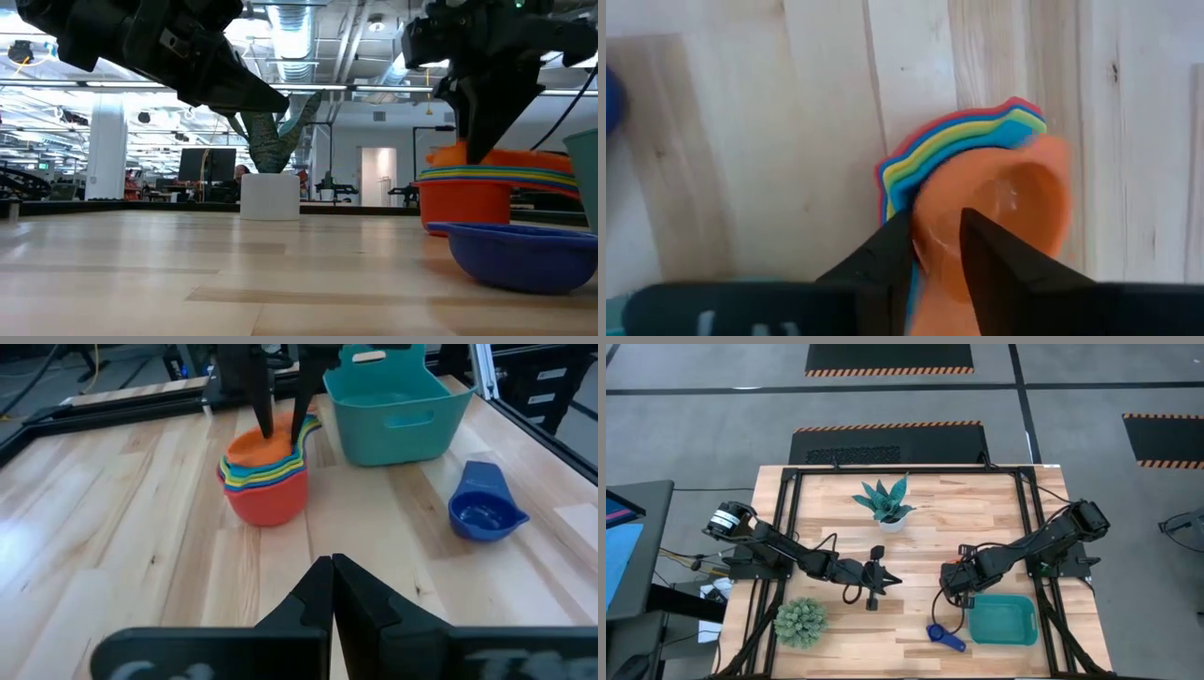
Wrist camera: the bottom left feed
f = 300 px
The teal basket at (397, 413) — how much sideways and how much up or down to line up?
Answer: 3.1 in to the right; 1.9 in up
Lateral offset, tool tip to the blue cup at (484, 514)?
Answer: 5.7 in to the right
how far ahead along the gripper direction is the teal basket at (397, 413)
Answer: 7.9 in
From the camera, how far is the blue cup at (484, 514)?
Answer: 10.0 in
